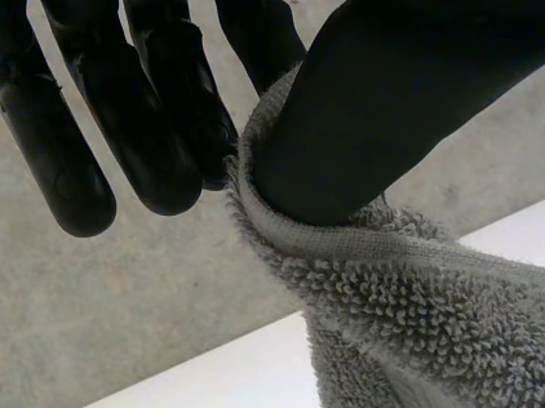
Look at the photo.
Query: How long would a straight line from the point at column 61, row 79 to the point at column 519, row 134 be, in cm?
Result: Roughly 70.6 cm.
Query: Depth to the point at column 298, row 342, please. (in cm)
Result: Roughly 66.4 cm.
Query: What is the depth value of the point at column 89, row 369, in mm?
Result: Roughly 697 mm.
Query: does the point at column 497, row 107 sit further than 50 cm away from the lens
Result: Yes.
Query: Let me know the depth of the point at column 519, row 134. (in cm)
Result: Roughly 84.8 cm.
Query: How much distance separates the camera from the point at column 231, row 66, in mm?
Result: Roughly 727 mm.
